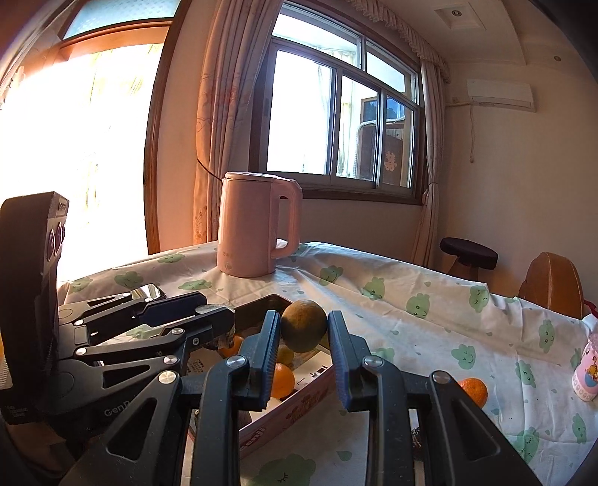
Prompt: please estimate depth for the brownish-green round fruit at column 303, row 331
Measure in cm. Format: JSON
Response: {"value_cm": 11.1}

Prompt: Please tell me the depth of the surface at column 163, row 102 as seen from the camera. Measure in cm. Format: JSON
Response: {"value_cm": 75.2}

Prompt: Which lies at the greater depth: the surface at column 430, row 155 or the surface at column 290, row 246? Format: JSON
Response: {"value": "surface at column 430, row 155"}

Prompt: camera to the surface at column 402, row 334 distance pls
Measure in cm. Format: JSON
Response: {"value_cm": 31.6}

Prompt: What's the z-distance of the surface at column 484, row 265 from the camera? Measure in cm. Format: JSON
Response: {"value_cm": 149.6}

